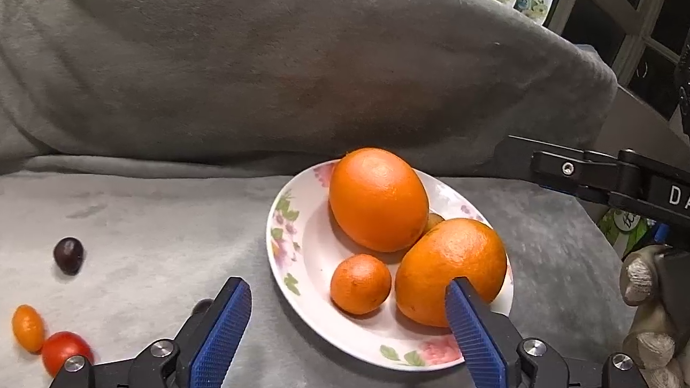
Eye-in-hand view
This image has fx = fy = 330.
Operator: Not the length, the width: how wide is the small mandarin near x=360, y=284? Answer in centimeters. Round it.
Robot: roughly 3 centimeters
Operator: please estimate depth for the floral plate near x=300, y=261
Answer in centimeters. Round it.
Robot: 20 centimeters from the camera.
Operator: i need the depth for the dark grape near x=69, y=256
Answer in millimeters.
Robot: The dark grape near x=69, y=256 sits about 152 millimeters away.
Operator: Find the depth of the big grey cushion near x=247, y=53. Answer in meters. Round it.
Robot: The depth is 0.20 meters.
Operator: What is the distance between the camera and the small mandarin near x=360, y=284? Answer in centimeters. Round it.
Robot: Around 18 centimeters.
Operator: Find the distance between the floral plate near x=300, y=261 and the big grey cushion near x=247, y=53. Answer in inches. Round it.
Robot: Around 6 inches, point to point.
